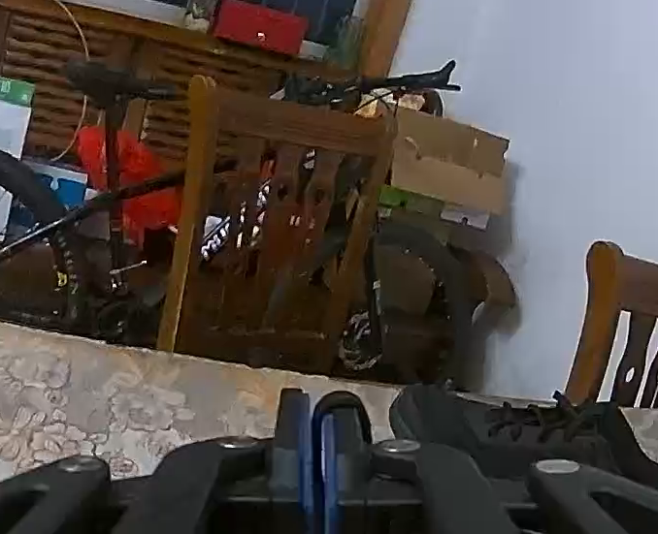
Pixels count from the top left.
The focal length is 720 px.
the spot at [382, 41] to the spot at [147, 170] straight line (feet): 3.1
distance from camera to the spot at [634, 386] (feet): 3.2
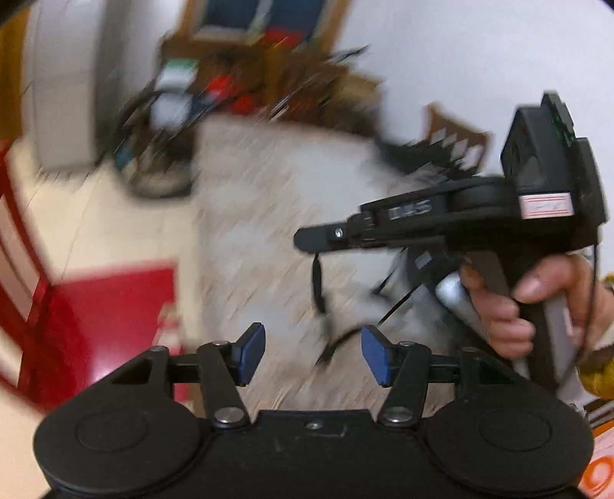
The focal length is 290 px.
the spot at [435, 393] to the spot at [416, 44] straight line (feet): 6.8
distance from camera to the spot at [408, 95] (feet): 5.3
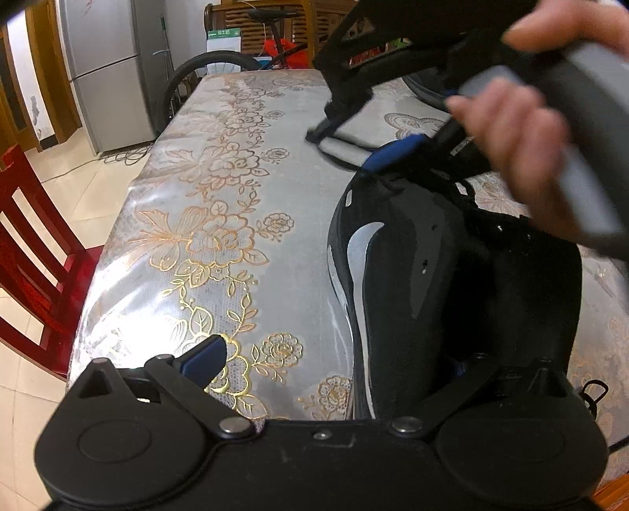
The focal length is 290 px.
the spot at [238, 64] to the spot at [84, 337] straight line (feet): 4.8
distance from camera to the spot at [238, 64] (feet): 3.8
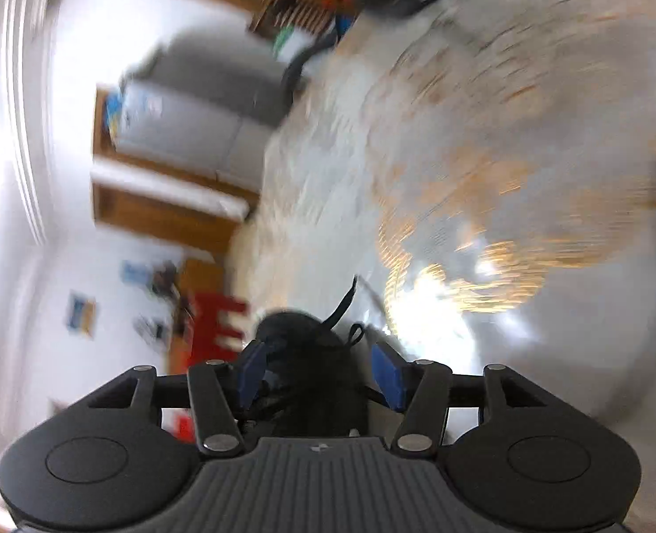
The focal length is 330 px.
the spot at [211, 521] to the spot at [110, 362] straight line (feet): 13.6
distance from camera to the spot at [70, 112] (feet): 6.5
